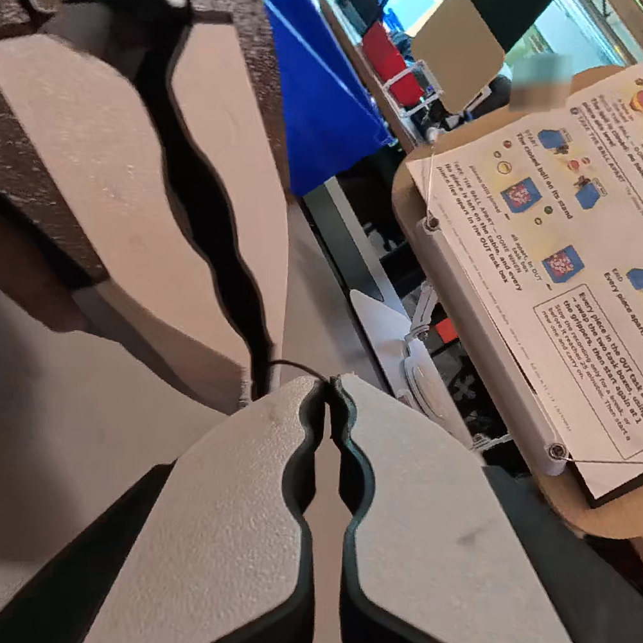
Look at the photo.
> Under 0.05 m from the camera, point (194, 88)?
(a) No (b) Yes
(a)
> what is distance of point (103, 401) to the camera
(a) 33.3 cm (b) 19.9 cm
(b)
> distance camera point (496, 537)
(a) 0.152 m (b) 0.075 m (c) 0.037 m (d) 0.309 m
(b)
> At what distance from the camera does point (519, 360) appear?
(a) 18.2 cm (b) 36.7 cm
(b)
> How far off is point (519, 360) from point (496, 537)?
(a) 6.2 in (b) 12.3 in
(b)
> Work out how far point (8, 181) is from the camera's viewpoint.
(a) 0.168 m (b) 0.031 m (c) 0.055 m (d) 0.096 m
(d)
